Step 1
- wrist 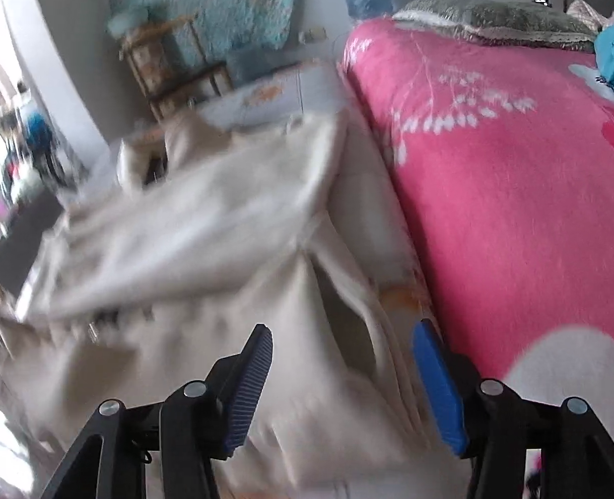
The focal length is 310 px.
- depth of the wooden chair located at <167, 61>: 155.4 centimetres
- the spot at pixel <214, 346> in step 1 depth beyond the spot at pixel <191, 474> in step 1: 15.2 centimetres
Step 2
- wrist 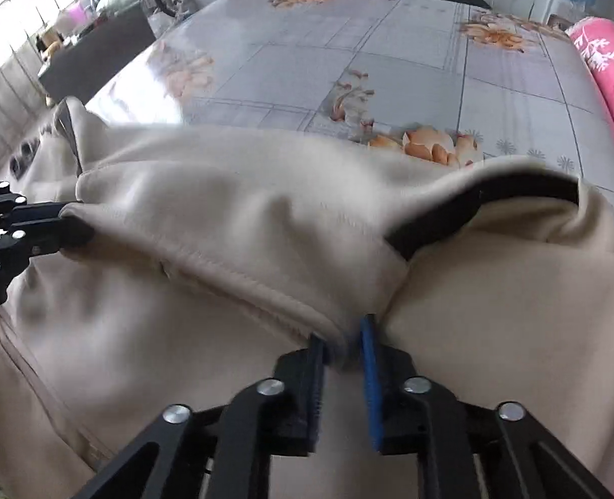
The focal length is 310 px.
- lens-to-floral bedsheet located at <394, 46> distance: 24.8 centimetres
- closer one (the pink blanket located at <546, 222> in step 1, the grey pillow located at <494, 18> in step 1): The pink blanket
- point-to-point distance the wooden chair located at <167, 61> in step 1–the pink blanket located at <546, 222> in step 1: 210.3 centimetres
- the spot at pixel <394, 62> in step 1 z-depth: 37.3 centimetres
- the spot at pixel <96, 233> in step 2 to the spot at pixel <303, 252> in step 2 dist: 12.2 centimetres
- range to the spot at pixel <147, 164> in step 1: 38.8 centimetres
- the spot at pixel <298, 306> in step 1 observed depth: 17.2 centimetres
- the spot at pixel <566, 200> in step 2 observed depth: 12.0 centimetres
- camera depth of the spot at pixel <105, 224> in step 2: 14.1 centimetres
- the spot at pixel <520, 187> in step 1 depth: 17.3 centimetres
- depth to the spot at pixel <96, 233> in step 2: 14.8 centimetres
